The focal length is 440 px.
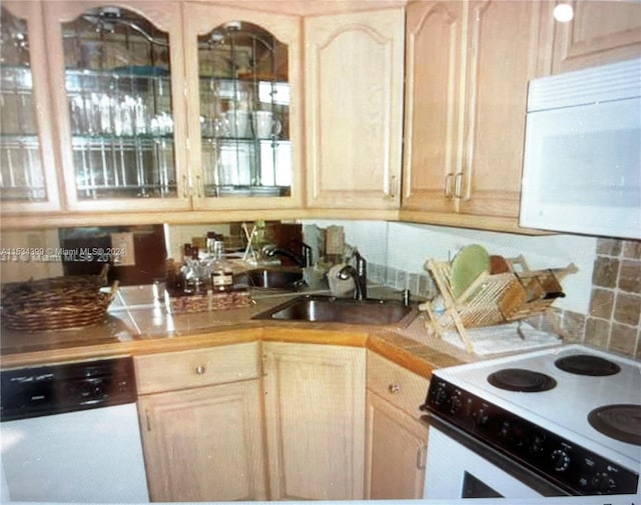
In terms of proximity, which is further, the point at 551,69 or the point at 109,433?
the point at 109,433

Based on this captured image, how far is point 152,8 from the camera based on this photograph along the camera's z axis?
139 centimetres

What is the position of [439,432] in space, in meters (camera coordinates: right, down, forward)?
(0.28, 0.42, 1.01)

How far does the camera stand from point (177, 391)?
4.33 feet

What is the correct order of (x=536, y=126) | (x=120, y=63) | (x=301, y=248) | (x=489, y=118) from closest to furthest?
(x=536, y=126) < (x=489, y=118) < (x=120, y=63) < (x=301, y=248)

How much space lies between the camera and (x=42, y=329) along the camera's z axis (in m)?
1.31

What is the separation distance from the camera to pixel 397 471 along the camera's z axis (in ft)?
4.07

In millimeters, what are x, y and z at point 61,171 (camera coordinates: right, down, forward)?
(-807, -253, 1362)

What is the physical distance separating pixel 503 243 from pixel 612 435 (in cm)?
75

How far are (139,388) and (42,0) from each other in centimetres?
116

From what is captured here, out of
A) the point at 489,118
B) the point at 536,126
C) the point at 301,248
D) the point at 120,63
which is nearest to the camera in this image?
the point at 536,126

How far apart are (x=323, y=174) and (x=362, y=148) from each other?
0.17m

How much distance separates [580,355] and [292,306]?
3.13ft

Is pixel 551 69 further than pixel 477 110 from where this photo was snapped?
No

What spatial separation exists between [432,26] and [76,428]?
5.14ft

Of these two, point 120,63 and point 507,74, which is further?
point 120,63

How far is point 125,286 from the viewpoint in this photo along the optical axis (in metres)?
1.59

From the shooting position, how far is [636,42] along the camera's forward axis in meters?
0.87

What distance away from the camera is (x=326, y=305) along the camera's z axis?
1748mm

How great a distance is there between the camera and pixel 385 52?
4.86 feet

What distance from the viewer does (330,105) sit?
1.56 meters

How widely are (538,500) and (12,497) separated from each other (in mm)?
779

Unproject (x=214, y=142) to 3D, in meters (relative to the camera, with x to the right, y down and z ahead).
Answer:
(-0.38, -0.39, 1.55)
